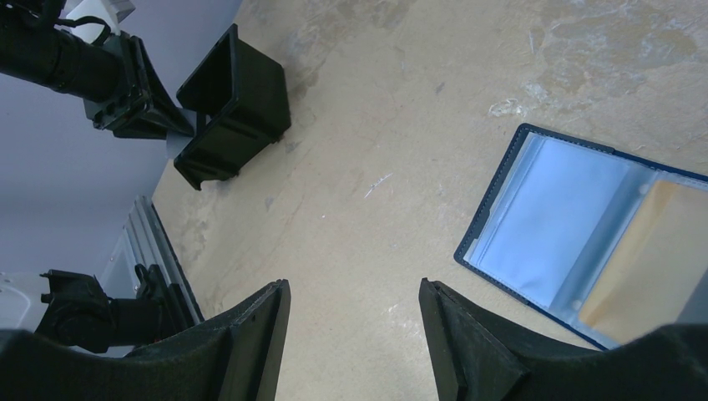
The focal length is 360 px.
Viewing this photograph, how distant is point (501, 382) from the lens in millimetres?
67

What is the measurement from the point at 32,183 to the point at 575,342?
78.5 cm

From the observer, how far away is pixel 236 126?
0.400 m

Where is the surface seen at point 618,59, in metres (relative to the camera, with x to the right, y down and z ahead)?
(0.159, -0.090, 0.221)

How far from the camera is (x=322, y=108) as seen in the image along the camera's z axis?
1.316ft

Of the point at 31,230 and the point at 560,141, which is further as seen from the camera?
the point at 31,230

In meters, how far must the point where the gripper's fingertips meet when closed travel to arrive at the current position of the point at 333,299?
0.192

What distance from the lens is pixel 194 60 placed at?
2.069 feet

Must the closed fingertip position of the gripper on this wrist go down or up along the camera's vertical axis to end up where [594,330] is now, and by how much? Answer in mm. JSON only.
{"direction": "down", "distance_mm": 43}

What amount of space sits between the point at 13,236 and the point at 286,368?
0.606 meters

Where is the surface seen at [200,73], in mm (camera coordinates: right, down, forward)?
(-202, -167, 456)

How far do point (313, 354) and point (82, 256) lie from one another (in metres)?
0.630

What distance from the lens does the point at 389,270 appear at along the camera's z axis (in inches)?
11.70

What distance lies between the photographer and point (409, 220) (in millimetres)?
295

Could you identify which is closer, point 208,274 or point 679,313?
point 679,313

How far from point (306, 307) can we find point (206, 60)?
322 mm

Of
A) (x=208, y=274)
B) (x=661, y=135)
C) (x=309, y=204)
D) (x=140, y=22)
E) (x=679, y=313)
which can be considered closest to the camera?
(x=679, y=313)

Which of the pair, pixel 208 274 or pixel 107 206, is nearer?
pixel 208 274

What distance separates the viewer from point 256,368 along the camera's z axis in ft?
0.310

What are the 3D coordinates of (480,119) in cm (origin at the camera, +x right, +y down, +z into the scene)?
(9.0, -6.5, 27.3)

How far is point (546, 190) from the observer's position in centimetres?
22.5

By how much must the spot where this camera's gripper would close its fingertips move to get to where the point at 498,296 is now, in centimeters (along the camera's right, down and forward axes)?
(9.2, 3.4, 9.0)

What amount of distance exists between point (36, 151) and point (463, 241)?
27.05 inches

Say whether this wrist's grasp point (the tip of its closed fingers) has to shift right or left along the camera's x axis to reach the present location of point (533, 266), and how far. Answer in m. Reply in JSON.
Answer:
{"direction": "right", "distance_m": 0.109}

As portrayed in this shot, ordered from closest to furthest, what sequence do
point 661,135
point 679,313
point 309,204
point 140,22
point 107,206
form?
point 679,313
point 661,135
point 309,204
point 140,22
point 107,206

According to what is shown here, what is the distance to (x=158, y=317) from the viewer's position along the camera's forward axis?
1.619 feet

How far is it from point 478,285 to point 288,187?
0.242 meters
